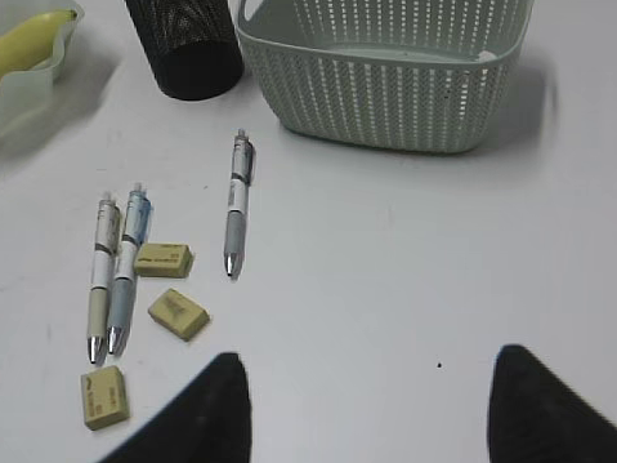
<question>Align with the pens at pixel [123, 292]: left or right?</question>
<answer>Left</answer>
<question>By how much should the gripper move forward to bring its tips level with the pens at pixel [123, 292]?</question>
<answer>26.8 centimetres</answer>
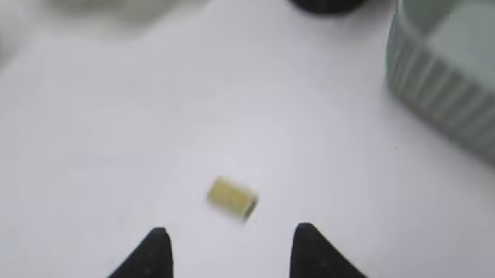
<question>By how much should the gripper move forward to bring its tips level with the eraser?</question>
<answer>17.3 centimetres</answer>
